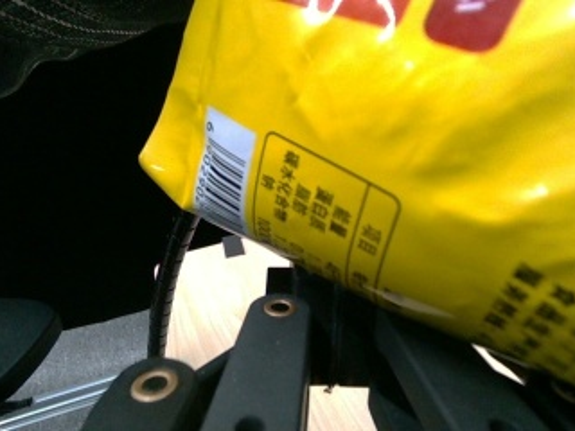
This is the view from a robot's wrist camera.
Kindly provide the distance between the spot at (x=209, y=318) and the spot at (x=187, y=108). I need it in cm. 27.3 centimetres
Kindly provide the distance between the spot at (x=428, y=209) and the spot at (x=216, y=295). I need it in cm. 31.6 centimetres
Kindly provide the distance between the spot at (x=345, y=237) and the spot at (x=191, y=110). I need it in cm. 3.9 centimetres
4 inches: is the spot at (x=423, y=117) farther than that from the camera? no
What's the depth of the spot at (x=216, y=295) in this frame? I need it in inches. 13.9 inches
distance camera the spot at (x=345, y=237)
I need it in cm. 7.4 centimetres
